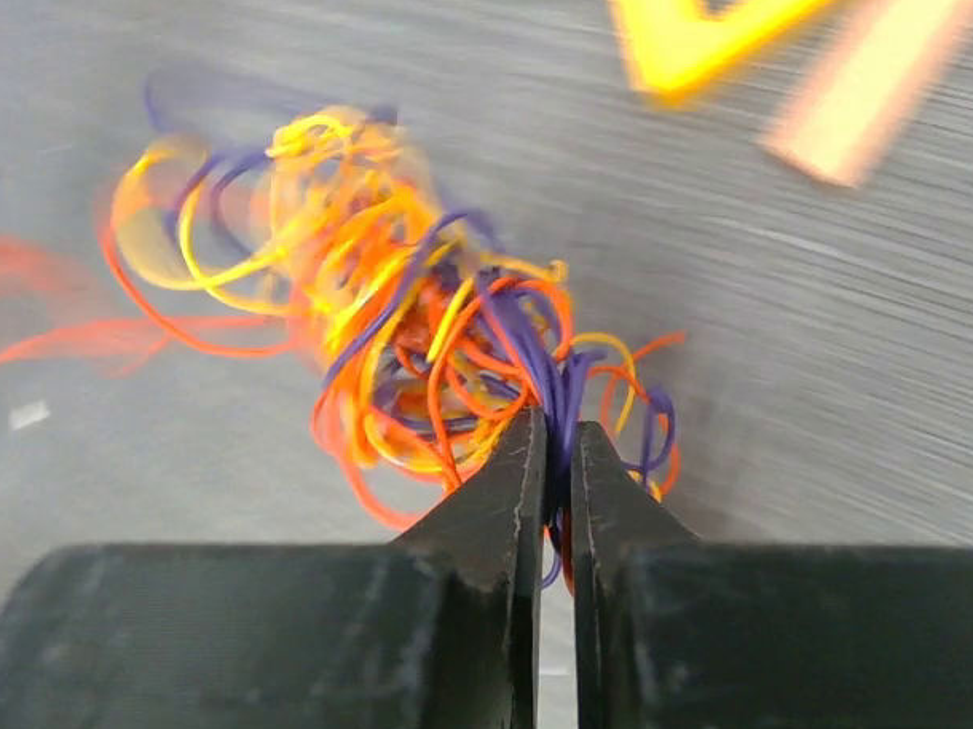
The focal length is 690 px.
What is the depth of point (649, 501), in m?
0.10
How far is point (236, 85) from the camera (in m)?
0.29
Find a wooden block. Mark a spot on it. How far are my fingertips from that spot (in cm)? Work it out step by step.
Where the fingertips would meet: at (559, 434), depth ≈ 14.9 cm
Wooden block: at (914, 18), depth ≈ 19.4 cm
Ahead = object depth − fingertip depth = 19.4 − 14.9 = 4.5 cm
Right of the fingertips ≈ 10.0 cm
Down from the fingertips ≈ -11.3 cm
Total distance = √(ahead² + right² + down²) = √(4.5² + 10.0² + (-11.3)²) = 15.7 cm
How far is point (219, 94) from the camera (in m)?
0.30
